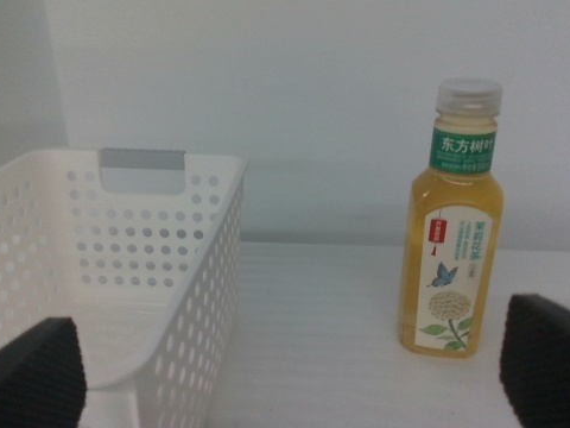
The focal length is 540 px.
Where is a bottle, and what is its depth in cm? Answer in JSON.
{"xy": [455, 196], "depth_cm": 36.1}
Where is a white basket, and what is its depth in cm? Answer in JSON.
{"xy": [38, 245], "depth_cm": 43.5}
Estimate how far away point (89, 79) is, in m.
0.581
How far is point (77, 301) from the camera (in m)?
0.478
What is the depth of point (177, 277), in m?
0.467
